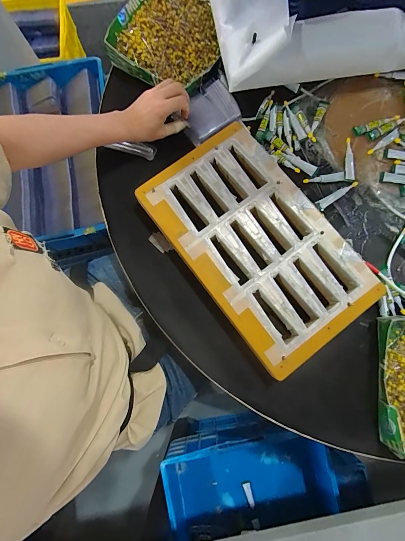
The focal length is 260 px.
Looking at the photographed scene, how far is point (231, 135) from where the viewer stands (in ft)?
1.538

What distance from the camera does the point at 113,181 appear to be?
1.640 ft

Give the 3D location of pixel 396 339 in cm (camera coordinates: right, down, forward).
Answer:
(32.2, 11.4, 43.9)

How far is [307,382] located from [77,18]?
2.168 m

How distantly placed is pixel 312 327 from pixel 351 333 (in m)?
0.095

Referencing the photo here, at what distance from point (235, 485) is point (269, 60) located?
93.3 centimetres

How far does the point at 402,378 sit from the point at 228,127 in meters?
0.508

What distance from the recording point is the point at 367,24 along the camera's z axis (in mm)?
458

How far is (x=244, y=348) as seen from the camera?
1.477ft

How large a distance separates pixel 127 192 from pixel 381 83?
1.815ft

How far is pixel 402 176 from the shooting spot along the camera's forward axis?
0.492 m

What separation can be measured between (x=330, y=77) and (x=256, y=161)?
8.77 inches

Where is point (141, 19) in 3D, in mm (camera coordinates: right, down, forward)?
(-122, -498, 526)

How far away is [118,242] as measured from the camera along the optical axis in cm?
48.3

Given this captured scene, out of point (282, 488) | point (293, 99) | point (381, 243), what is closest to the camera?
point (381, 243)

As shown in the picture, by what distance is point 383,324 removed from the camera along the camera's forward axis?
1.405 ft

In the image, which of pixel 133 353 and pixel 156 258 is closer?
pixel 133 353

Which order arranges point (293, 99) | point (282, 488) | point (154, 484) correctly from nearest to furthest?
1. point (293, 99)
2. point (282, 488)
3. point (154, 484)

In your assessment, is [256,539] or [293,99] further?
[293,99]

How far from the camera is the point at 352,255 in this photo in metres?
0.434

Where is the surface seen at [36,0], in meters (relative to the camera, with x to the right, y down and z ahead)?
(-0.824, -1.336, 1.313)

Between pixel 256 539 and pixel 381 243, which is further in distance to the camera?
pixel 381 243

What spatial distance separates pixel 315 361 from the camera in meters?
0.445
